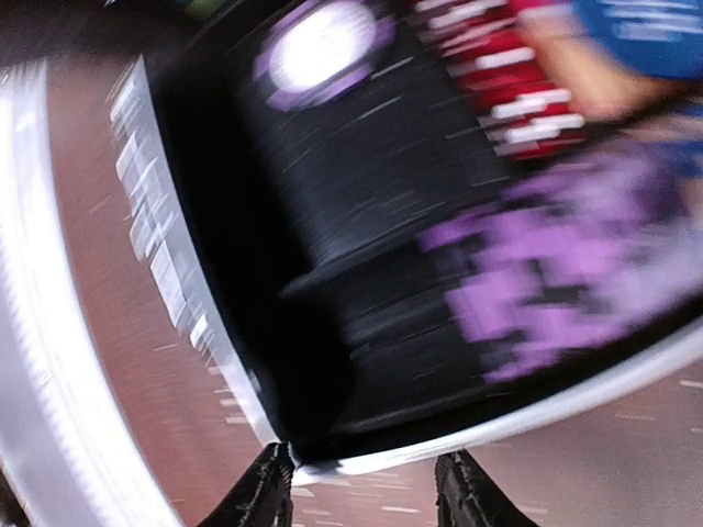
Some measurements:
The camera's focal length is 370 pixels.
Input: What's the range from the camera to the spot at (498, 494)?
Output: 6.2 centimetres
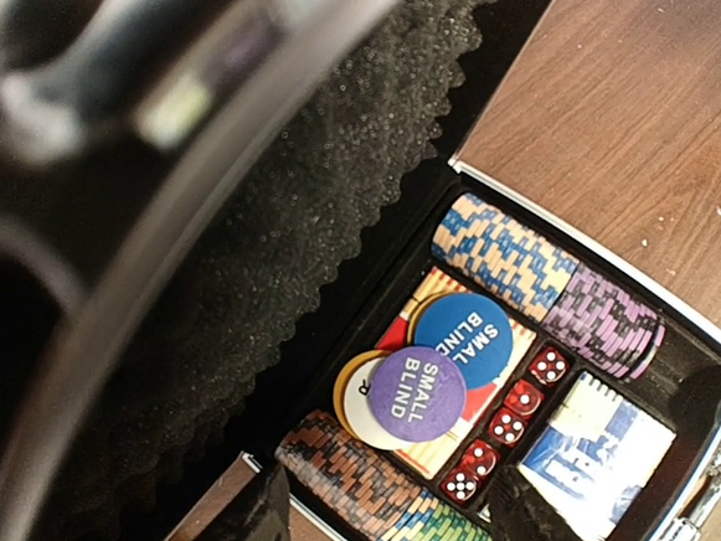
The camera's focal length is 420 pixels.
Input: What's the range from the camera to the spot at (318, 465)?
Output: 19.2 centimetres
